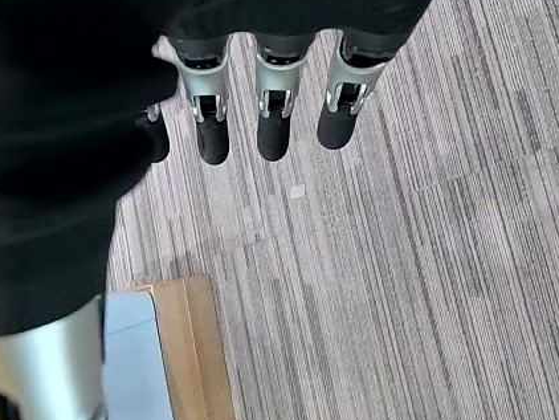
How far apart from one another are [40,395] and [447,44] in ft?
2.126

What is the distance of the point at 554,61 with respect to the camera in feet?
1.714

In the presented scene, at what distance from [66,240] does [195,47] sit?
0.081 m

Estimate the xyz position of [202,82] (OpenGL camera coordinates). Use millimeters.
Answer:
(-26, 43, -141)

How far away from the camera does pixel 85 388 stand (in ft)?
0.246

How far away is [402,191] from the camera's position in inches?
26.18

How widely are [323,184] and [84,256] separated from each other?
0.714 meters

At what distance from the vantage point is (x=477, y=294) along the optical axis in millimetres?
606

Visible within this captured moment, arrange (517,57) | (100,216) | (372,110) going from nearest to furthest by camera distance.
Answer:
(100,216), (517,57), (372,110)

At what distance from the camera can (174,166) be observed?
42.66 inches

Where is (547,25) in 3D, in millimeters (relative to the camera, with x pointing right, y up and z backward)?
(315, 217, -523)

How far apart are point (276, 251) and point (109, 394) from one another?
17.57 inches

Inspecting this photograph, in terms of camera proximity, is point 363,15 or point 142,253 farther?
point 142,253

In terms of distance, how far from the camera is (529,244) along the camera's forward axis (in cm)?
55.9

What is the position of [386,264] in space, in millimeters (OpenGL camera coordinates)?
(173, -89, -697)

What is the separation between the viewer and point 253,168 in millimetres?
885

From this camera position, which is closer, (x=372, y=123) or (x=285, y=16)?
(x=285, y=16)

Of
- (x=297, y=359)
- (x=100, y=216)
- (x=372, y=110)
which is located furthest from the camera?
(x=297, y=359)

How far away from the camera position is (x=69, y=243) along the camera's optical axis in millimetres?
59

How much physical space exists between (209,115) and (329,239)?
0.626 metres

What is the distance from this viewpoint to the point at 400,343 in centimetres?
69.5

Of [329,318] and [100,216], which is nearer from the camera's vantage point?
[100,216]

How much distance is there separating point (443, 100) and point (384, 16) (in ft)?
1.873
